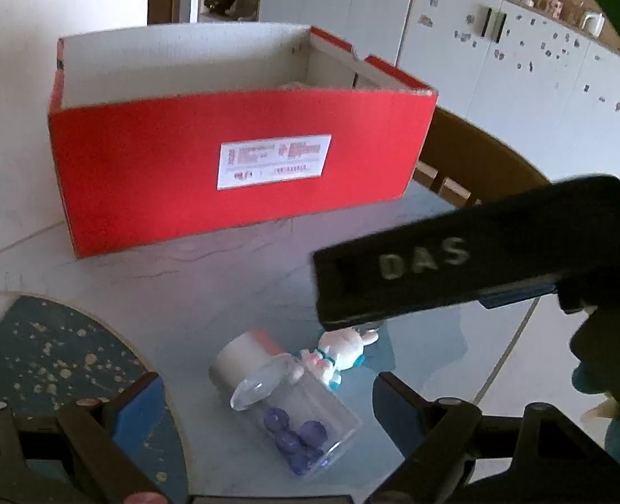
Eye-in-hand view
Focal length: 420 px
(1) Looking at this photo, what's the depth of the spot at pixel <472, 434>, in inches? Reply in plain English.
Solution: About 3.3 inches.
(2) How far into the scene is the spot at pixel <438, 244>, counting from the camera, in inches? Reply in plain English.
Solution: Maybe 3.6 inches.
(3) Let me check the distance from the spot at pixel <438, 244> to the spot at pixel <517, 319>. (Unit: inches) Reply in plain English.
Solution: Looks like 9.4 inches.
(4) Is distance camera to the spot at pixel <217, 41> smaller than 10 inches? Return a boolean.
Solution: False
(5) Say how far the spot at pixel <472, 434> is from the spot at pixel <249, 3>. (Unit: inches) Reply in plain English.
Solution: They're about 115.0 inches apart.
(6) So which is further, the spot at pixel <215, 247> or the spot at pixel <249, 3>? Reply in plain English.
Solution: Looks like the spot at pixel <249, 3>.
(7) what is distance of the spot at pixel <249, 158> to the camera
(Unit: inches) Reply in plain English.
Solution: Approximately 10.4 inches.
